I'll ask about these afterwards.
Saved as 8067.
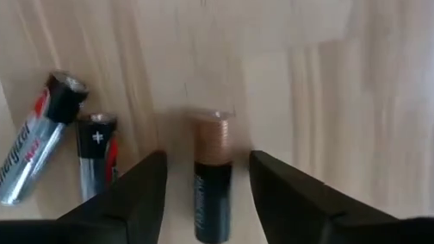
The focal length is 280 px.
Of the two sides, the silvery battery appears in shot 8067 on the left.
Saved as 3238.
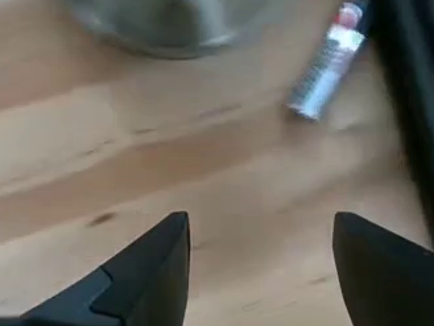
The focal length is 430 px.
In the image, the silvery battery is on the right.
